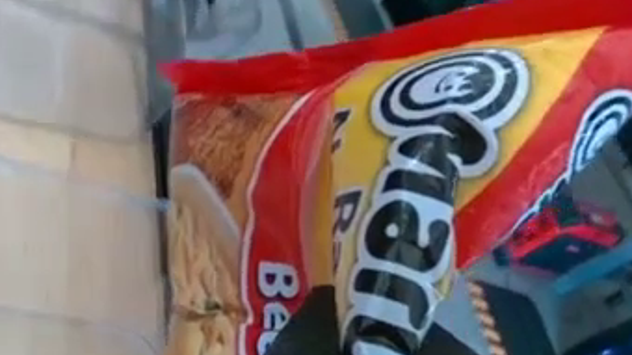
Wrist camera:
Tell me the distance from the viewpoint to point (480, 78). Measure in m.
0.104
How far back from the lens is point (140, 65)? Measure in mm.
407
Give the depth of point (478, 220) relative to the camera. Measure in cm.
9.7
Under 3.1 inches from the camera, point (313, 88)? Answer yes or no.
no
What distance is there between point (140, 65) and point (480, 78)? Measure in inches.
13.5
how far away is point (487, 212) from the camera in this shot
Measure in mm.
97
